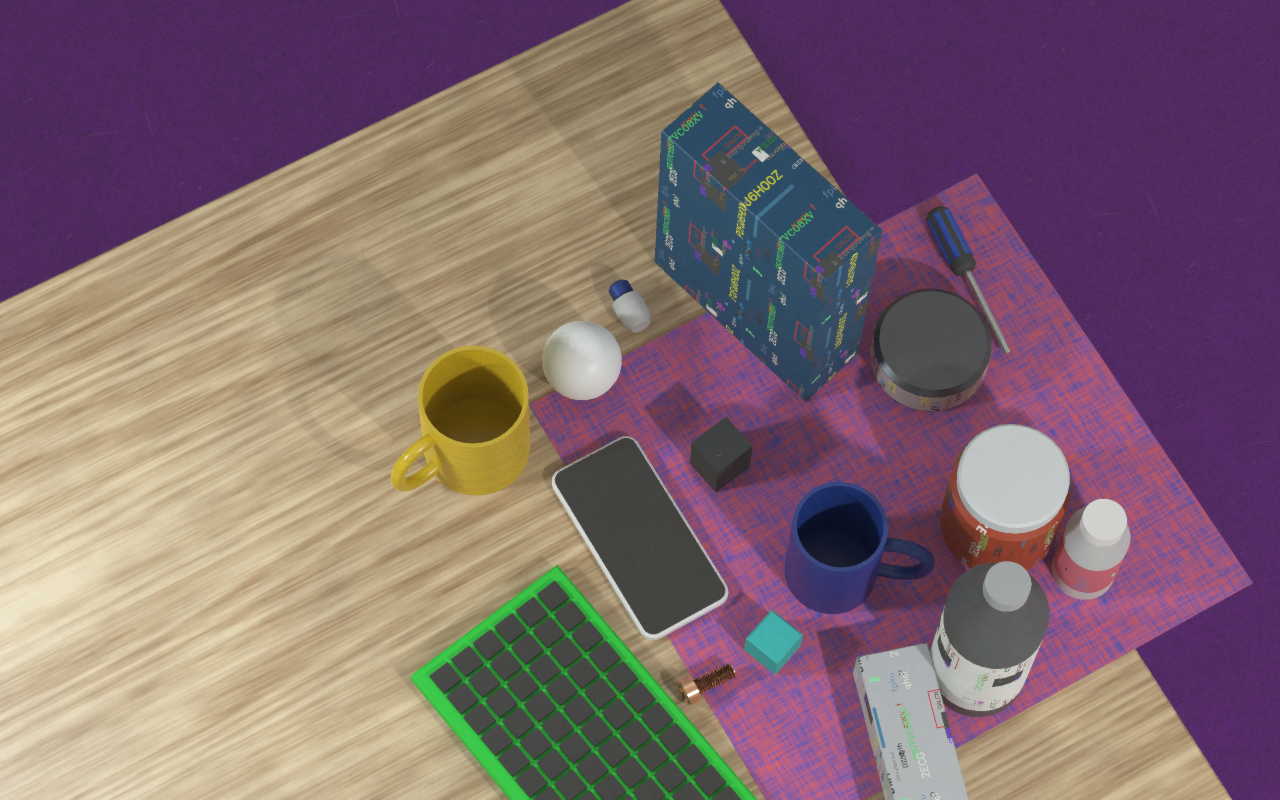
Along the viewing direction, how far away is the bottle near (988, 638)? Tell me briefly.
Maybe 2.13 m.
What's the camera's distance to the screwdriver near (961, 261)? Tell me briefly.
I'd estimate 2.37 m.
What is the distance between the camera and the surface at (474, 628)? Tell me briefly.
Estimated at 2.27 m.
